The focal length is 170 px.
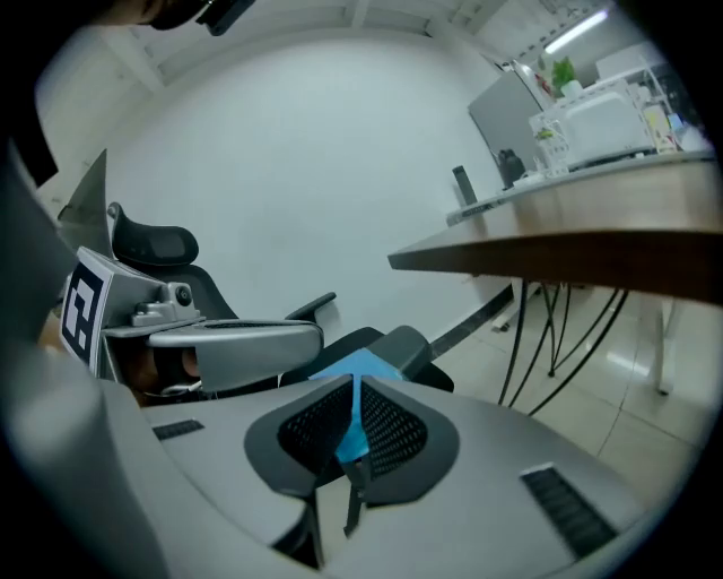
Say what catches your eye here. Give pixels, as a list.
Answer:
- bag [351,434]

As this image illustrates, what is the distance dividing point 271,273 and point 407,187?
79.0 cm

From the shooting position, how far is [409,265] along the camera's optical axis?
0.222 meters

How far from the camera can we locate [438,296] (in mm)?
888

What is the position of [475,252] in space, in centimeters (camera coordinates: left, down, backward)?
(-8.5, -2.6, -11.1)

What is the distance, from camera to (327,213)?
2.422ft

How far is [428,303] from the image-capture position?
88.2cm

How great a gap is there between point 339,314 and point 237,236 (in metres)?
0.611

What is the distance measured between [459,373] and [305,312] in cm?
82.0

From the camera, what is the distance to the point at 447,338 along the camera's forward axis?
0.924 meters

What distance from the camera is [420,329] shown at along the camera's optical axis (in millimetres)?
892

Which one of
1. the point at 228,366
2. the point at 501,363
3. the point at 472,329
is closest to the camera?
the point at 228,366

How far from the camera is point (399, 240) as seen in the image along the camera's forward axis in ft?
2.670

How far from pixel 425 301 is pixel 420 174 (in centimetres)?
68.5

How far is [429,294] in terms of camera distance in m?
0.877

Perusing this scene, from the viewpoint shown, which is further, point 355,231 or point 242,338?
point 355,231

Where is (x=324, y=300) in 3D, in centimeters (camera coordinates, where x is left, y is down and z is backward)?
(14.7, 4.9, -69.2)

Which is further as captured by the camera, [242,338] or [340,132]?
[340,132]
